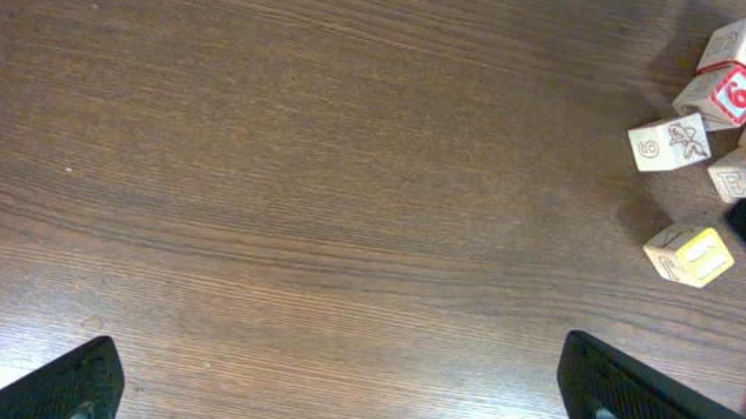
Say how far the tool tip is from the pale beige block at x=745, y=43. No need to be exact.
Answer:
About 0.35 meters
